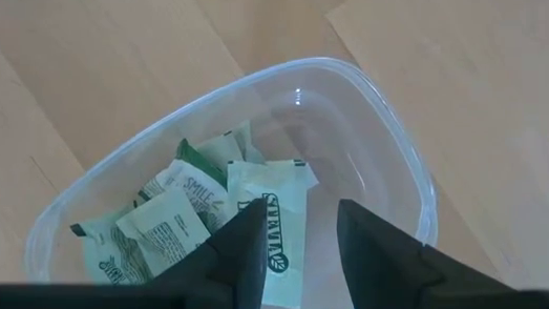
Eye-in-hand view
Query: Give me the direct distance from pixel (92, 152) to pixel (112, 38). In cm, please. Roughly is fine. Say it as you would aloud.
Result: six centimetres
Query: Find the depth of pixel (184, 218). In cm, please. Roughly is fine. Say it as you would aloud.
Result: fourteen centimetres
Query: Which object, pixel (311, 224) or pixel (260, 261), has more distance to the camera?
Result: pixel (311, 224)
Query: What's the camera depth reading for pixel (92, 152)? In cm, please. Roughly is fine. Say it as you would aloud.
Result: seventeen centimetres
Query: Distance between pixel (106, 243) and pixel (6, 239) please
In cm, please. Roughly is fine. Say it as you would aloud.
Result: seven centimetres
